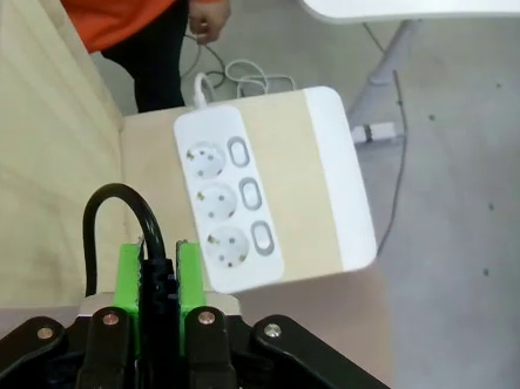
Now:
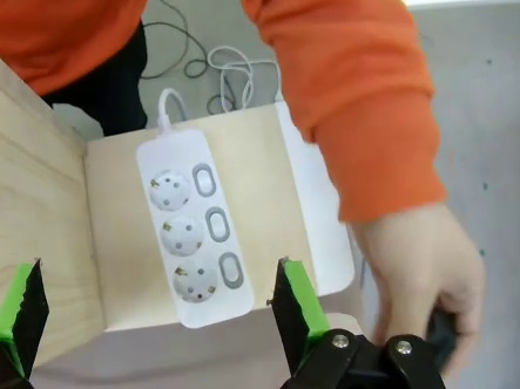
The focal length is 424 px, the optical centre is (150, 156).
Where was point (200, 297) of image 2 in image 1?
[230, 265]
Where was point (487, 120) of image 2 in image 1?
[495, 142]
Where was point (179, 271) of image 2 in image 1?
[210, 239]
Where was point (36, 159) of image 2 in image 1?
[86, 114]
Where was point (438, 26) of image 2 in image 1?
[450, 49]
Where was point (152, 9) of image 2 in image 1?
hidden
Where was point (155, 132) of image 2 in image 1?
[191, 109]
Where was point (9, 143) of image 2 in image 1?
[67, 89]
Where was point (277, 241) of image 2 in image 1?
[304, 217]
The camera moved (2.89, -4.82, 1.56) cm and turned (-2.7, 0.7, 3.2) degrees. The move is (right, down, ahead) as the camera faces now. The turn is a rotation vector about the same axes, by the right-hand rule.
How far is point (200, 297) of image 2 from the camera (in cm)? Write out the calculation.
In image 1: (230, 265)
Lens distortion: too large to triangulate
Depth ≈ 34.8 cm
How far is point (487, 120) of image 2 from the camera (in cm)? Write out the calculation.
In image 1: (495, 142)
Lens distortion: too large to triangulate
Depth ≈ 123.9 cm
